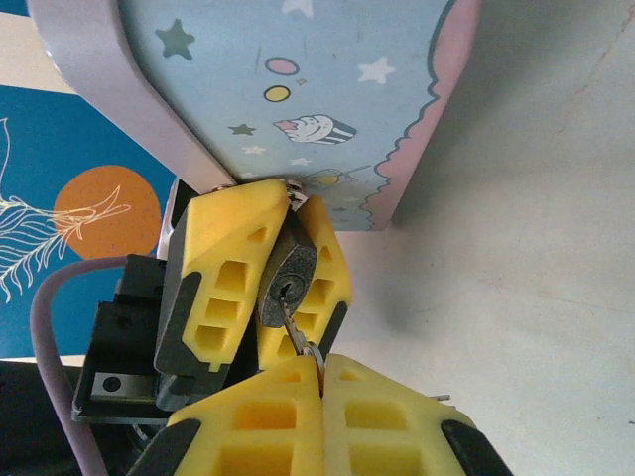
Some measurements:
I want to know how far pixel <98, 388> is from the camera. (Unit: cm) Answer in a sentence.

Measured from the camera, pixel <98, 388> is 14.0 centimeters away.

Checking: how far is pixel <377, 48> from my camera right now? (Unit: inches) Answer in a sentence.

From the lens, pixel <377, 48> is about 2.8 inches away.

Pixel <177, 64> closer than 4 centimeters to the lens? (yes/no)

no

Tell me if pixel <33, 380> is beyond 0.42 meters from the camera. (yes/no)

no

